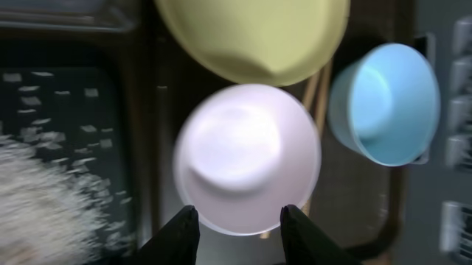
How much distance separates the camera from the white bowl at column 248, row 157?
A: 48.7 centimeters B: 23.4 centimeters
B
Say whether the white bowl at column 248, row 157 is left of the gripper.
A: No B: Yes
A
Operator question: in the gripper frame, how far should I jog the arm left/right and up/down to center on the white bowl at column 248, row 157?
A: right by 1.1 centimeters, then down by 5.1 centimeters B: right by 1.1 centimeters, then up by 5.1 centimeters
A
